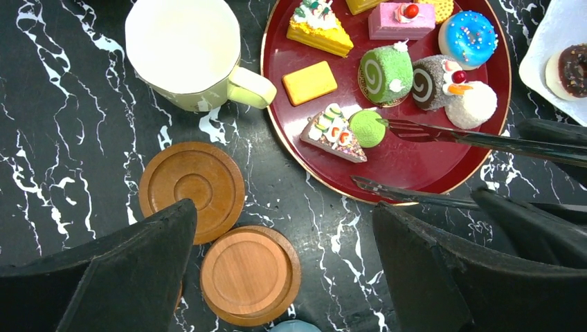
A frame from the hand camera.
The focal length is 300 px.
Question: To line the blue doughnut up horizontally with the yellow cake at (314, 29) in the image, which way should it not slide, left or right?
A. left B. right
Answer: B

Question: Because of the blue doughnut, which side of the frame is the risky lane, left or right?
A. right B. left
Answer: A

